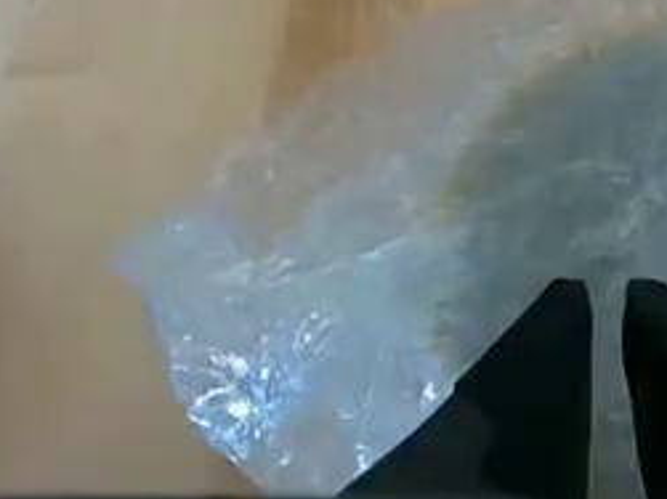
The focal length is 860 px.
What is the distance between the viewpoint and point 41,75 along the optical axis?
0.28m

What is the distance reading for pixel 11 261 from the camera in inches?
9.72

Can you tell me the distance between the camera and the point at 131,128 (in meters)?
0.27

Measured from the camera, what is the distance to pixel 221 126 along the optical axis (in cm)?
26.1

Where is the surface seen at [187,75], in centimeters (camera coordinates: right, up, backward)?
(-4.3, 5.3, -27.4)

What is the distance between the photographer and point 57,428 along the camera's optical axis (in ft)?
0.72

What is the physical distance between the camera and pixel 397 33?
275 mm

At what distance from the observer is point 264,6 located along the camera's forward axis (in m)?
0.29

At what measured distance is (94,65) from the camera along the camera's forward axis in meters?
0.28

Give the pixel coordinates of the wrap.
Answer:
[609,256]

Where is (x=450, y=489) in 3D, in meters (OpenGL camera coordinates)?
(0.008, -0.016, -0.059)
